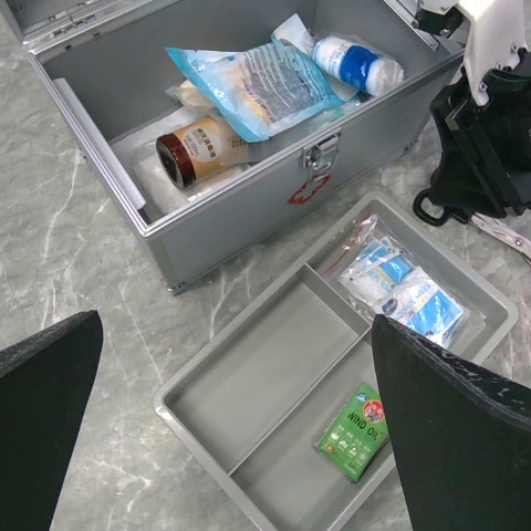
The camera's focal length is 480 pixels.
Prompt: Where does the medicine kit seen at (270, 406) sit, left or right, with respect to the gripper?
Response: right

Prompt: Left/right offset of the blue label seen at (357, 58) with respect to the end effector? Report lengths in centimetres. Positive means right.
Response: 8.6

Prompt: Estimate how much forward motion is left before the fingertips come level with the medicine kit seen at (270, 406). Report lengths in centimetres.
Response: 6.3

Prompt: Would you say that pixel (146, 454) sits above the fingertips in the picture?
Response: no

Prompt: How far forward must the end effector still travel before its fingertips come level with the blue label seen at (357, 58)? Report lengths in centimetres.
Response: 28.9

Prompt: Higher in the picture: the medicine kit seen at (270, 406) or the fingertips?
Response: the fingertips

